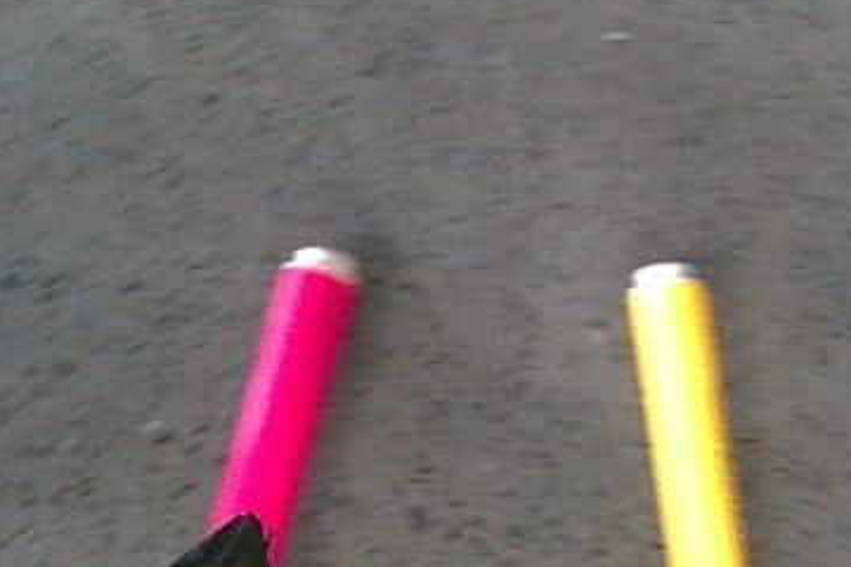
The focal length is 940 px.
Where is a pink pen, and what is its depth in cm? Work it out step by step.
Location: (313, 303)
Endpoints: (245, 395), (320, 416)
Size in pixels = √((320 - 245)² + (416 - 395)²) = 78 px
Actual size ≈ 1.6 cm
Distance from the camera = focal length × actual size / size in pixels = 940 × 1.6 / 78 = 19.3 cm
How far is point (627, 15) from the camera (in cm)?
22.8
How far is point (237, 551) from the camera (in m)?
0.091
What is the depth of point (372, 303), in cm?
21.2
